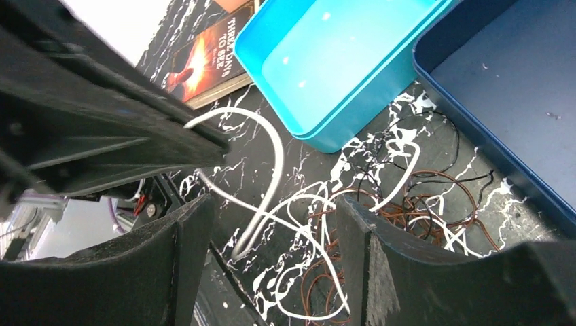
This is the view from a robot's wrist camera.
### To push the dark blue tray seen at <494, 53> off the nearer of the photo's left and right edges, which side of it do I poke, left or right?
left

### If you covered the left half of this photo with your hand, would most of the dark blue tray seen at <494, 53> still be visible?
yes

